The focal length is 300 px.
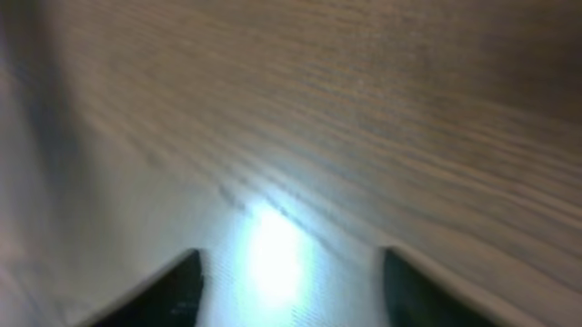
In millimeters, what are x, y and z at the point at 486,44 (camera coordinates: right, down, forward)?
(108, -65, 159)

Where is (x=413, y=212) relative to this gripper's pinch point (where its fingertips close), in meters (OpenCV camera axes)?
(0.078, -0.004, 0.088)

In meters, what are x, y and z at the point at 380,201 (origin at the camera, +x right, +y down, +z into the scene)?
(0.059, 0.025, 0.190)

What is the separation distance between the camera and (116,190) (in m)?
0.283

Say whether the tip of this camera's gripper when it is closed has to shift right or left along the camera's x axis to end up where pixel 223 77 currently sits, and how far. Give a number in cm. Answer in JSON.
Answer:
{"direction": "left", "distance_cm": 4.9}

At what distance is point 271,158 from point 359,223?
0.077 metres

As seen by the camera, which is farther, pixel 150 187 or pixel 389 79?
pixel 150 187

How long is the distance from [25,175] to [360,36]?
397mm

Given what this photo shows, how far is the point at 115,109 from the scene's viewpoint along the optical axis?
0.273 m

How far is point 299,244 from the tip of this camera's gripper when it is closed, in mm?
123

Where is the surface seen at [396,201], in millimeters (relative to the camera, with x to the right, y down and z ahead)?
(68, 25, 186)

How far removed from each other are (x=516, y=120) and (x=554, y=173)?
0.109 ft

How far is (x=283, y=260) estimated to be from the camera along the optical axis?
0.727ft

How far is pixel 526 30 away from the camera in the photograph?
0.153 metres

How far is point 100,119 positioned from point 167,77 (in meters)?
0.093

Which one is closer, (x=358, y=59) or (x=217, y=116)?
(x=358, y=59)

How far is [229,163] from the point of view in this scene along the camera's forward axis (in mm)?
231

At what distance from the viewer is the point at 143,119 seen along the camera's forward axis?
0.856 feet

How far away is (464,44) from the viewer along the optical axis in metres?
0.163

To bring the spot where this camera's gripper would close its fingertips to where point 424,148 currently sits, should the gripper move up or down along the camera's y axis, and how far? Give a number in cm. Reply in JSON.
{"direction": "up", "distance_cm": 4.3}

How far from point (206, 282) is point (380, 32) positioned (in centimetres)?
23.4

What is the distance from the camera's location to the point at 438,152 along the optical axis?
6.85 inches

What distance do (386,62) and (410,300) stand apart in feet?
0.479

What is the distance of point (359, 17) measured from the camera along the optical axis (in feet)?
0.601

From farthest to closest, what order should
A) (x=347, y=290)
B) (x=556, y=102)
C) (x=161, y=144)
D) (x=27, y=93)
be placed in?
(x=27, y=93)
(x=161, y=144)
(x=347, y=290)
(x=556, y=102)

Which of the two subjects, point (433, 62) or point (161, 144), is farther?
point (161, 144)

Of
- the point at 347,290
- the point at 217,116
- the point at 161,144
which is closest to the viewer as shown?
the point at 347,290
